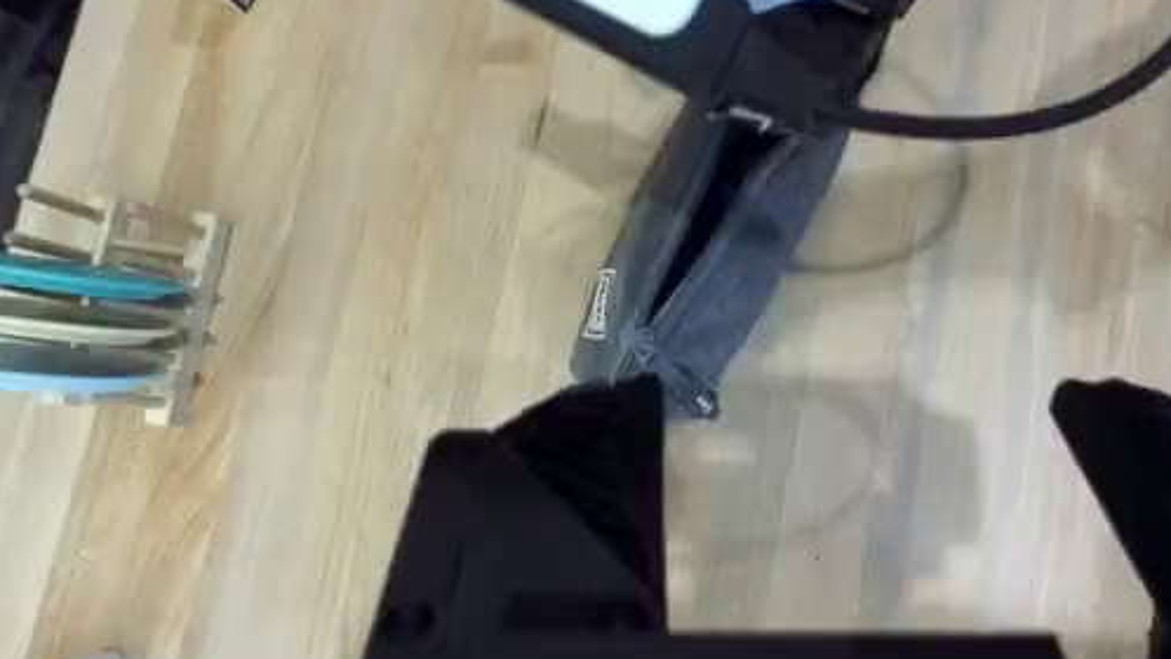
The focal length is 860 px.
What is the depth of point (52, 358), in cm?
42.0
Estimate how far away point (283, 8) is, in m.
0.539
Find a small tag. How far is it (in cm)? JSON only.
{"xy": [596, 325], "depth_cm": 44.0}
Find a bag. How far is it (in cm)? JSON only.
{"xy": [737, 180], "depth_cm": 41.8}
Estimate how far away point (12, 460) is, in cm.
51.1
